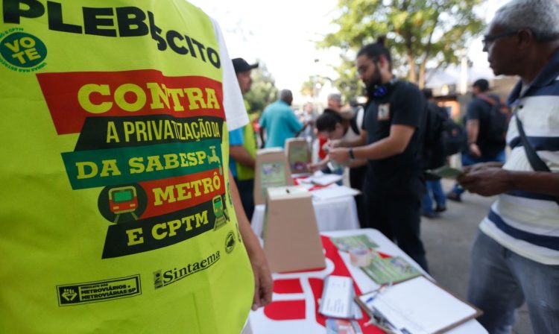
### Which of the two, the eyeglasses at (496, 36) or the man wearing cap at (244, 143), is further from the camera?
man wearing cap

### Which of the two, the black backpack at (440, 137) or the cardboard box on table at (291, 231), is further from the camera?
black backpack

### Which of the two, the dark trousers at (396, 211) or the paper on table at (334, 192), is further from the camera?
paper on table

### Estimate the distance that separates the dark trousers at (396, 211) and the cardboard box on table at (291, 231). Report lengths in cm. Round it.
76

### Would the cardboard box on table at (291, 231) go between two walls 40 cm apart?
yes

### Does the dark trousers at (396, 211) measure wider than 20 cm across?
yes

